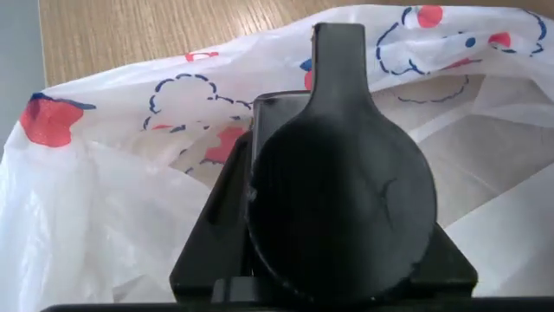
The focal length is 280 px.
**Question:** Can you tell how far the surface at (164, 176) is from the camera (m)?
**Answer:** Maybe 0.141 m.

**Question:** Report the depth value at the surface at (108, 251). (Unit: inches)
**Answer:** Around 4.0 in.

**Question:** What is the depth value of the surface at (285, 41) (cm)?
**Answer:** About 14.6 cm.

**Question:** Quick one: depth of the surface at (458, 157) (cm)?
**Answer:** Estimated at 19.0 cm.

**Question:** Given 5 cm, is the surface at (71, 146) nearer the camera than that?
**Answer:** no

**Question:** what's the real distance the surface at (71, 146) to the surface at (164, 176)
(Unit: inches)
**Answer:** About 1.6 in apart.

